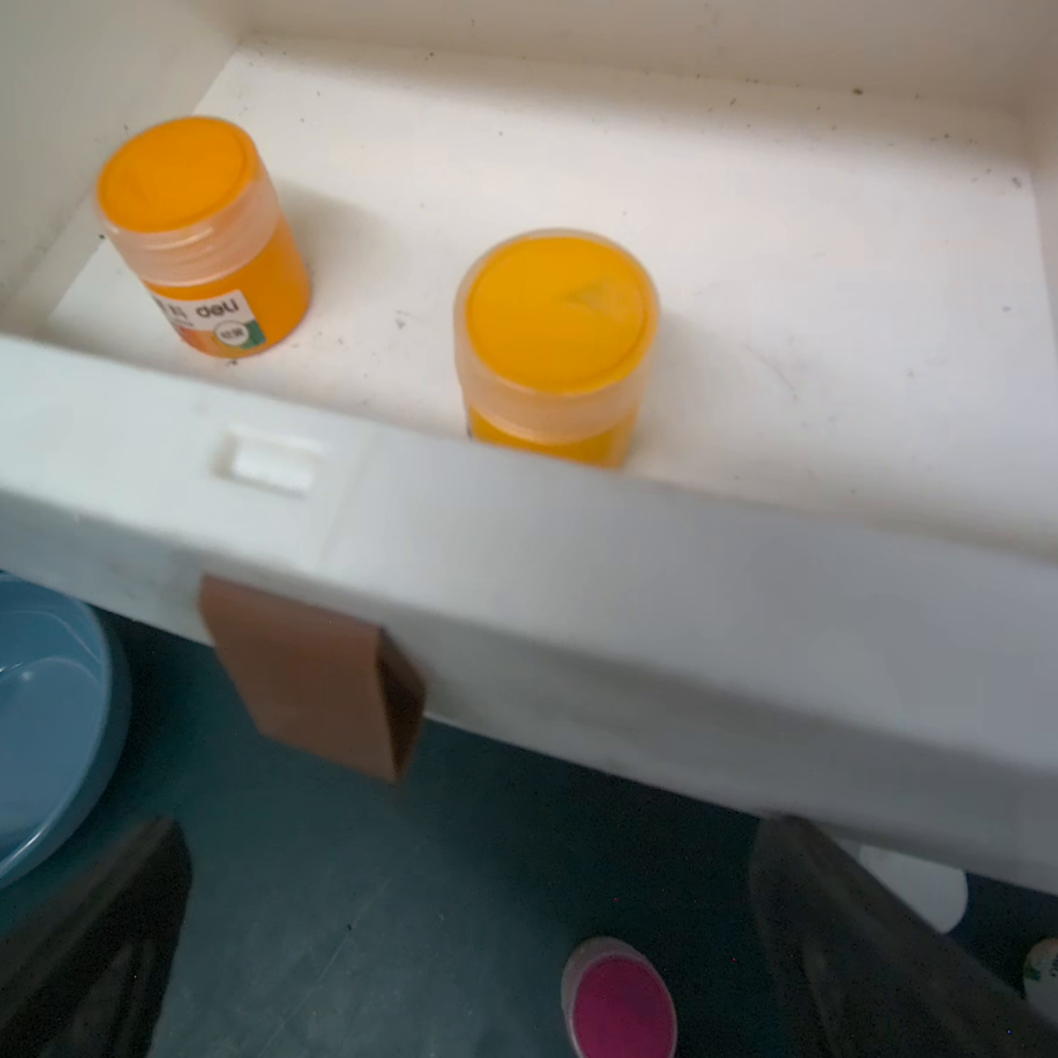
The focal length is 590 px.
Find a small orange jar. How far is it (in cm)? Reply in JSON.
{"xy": [190, 211], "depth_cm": 12.8}
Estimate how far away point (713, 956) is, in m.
0.22
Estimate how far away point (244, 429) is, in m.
0.07
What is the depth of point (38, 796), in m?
0.26
